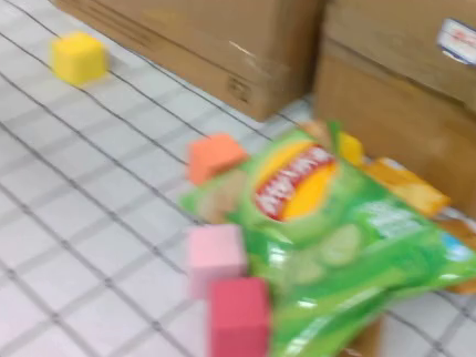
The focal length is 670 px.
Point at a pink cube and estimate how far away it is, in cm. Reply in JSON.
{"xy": [218, 256], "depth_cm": 44.6}
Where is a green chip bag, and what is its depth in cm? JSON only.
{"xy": [338, 246], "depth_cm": 41.5}
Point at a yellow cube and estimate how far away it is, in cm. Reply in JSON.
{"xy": [80, 60], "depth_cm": 59.6}
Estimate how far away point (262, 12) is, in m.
0.540
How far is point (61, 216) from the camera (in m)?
0.491
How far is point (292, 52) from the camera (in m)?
0.575
